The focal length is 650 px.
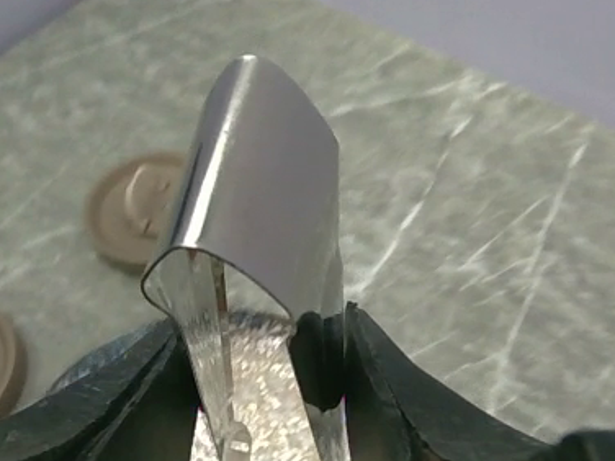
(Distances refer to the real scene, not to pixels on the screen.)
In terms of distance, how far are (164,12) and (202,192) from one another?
651mm

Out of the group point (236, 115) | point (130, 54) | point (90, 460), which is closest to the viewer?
point (90, 460)

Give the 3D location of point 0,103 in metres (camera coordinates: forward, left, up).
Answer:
(0.629, 0.304, 0.125)

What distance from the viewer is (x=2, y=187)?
1.850 feet

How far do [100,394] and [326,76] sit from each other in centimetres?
56.3

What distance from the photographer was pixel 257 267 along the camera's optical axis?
10.7cm

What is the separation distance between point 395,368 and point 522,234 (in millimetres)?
428

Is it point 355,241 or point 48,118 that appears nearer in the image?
point 355,241

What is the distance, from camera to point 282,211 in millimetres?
115

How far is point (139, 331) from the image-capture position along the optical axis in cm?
45.0

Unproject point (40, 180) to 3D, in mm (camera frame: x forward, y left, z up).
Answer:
(566, 238, 44)

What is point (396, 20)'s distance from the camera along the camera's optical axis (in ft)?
2.142

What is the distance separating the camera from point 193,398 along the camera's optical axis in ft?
0.436

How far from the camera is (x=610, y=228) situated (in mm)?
503

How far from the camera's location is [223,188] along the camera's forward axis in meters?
0.108

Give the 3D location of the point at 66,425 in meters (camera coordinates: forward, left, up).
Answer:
(0.079, 0.030, -0.024)

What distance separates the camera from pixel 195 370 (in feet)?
0.417

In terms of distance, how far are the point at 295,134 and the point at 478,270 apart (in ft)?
1.275

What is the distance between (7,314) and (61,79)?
27.1cm

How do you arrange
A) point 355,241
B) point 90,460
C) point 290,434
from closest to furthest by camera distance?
point 90,460, point 290,434, point 355,241

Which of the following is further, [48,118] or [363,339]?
[48,118]

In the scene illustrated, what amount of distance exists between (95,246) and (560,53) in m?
0.426

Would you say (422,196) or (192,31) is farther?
(192,31)
